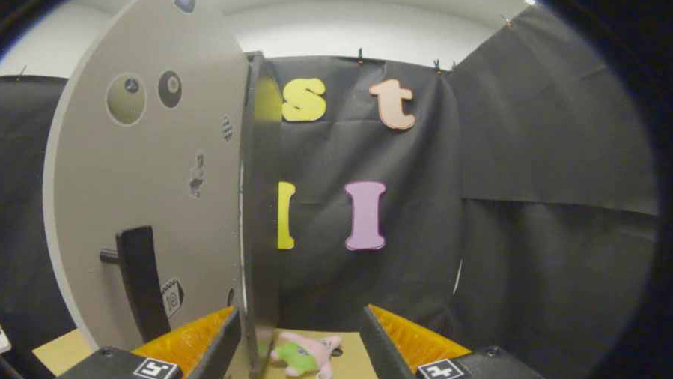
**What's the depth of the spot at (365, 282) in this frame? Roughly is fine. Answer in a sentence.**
Its depth is about 37 in.

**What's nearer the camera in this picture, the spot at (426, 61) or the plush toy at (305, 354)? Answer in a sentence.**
The nearer one is the plush toy at (305, 354).

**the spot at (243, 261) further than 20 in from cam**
No.

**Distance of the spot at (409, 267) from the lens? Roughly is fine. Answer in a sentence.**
Its depth is about 37 in.

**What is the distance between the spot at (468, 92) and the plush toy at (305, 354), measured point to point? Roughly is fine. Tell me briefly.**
Estimated: 49 in.

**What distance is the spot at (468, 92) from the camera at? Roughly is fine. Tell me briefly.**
Approximately 33 in.

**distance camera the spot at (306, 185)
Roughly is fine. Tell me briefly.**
Estimated at 37 in.

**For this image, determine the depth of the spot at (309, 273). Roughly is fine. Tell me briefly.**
Somewhere near 36 in.

